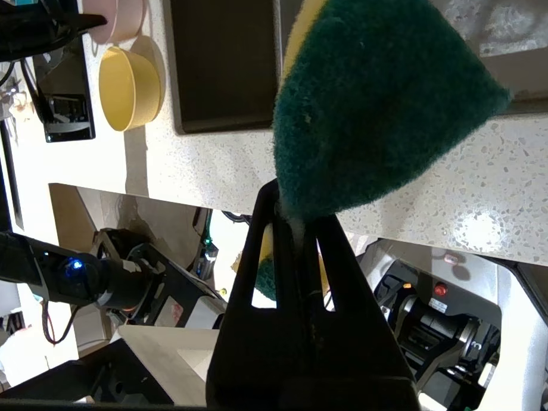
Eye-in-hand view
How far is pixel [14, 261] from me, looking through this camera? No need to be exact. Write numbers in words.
Fifty centimetres.

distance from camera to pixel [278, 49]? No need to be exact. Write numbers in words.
Sixty-seven centimetres.

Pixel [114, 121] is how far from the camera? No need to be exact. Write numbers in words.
Sixty-two centimetres.

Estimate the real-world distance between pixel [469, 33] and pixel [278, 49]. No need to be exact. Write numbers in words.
Thirty-one centimetres.

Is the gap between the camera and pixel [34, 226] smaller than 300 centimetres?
Yes.

